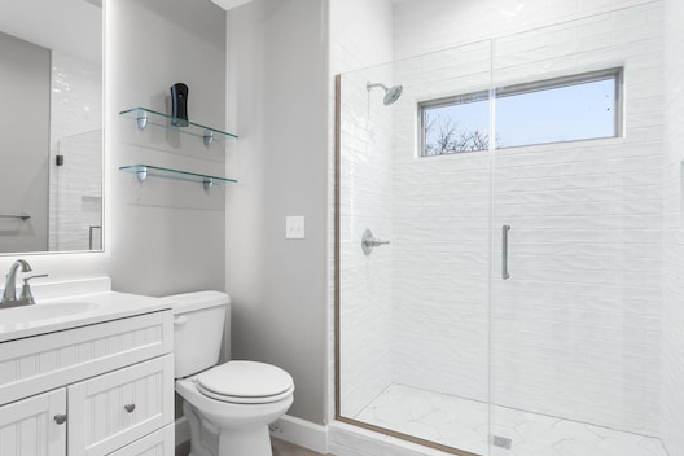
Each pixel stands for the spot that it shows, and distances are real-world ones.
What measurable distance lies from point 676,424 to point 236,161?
94.4 inches

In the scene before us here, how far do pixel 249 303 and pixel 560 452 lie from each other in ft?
5.36

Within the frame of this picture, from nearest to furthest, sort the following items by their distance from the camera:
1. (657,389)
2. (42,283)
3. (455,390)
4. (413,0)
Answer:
(42,283)
(657,389)
(455,390)
(413,0)

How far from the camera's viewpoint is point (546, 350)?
80.5 inches

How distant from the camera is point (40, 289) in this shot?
57.2 inches

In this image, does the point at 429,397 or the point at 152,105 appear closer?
the point at 152,105

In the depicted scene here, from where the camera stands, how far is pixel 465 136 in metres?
2.27

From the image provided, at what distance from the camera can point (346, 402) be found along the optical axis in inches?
83.1

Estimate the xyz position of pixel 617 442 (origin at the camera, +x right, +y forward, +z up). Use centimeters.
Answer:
(126, 188, -99)

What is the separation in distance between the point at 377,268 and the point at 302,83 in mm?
1117

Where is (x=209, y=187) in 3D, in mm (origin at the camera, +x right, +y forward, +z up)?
(-741, 2211, 226)

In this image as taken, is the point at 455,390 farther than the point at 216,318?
Yes

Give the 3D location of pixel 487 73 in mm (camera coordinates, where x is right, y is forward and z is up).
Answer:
(744, 2111, 793)

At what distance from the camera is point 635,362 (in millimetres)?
1917

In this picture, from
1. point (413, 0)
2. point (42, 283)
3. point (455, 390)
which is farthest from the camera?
point (413, 0)

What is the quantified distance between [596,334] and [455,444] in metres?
0.87

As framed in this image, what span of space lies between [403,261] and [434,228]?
10.6 inches

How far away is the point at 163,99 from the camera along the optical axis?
1.98 meters

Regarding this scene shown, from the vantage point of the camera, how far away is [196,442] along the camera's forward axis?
1.82m

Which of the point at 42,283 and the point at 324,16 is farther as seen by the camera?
the point at 324,16

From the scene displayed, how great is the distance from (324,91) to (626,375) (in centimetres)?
199

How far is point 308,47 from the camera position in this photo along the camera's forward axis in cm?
207

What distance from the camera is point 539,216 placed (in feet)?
6.62
